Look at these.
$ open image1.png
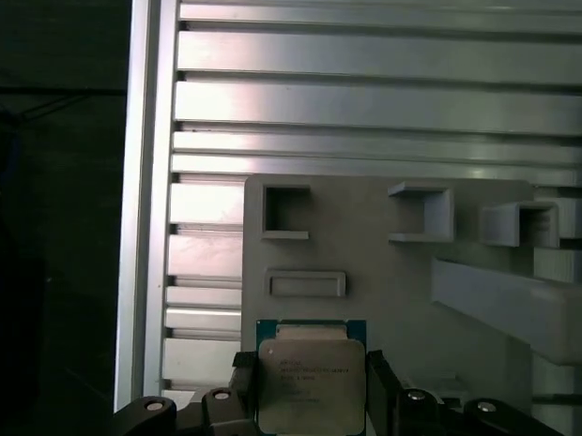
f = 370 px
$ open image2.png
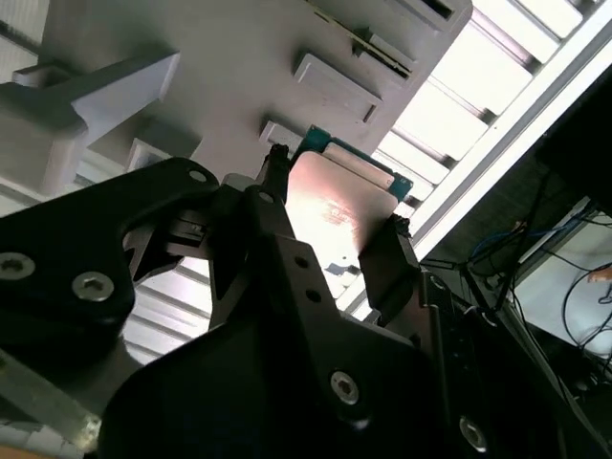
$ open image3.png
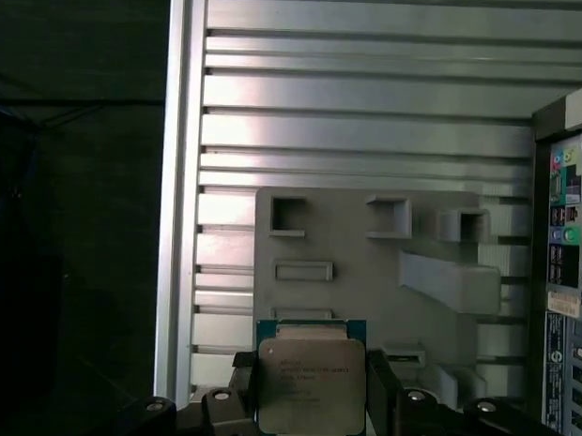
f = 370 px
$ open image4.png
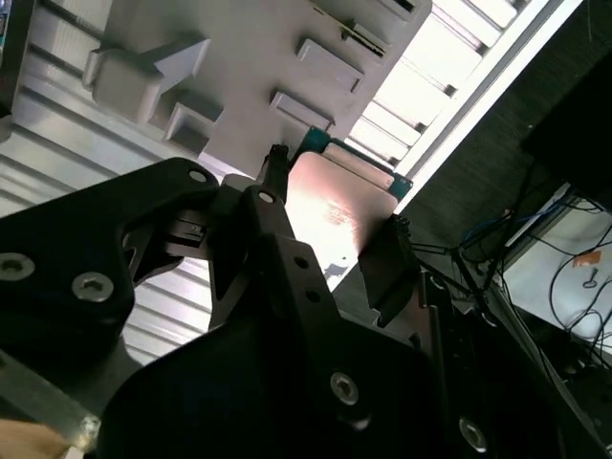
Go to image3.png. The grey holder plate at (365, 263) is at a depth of 36 centimeters.
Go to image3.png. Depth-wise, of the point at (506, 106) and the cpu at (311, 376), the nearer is the cpu at (311, 376).
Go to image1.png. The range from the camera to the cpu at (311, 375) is 15 centimeters.
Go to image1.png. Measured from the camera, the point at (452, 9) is 29 centimeters away.
